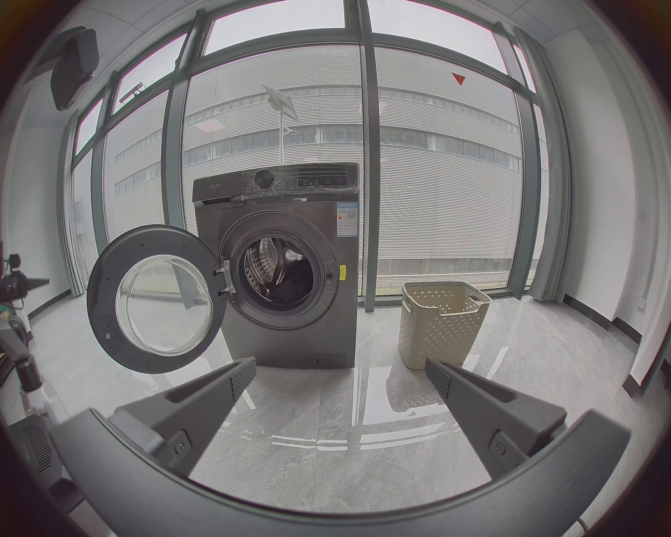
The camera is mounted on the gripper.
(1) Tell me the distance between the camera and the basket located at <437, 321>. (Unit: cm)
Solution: 63.7 centimetres or so.
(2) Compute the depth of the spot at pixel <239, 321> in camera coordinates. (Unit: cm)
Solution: About 68.0 centimetres from the camera.
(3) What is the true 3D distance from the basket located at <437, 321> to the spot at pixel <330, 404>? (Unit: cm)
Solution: 52.7 centimetres or so.
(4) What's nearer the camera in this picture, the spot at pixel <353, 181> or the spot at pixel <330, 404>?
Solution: Going with the spot at pixel <353, 181>.
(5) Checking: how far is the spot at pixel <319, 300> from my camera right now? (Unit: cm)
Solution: About 65.3 centimetres from the camera.
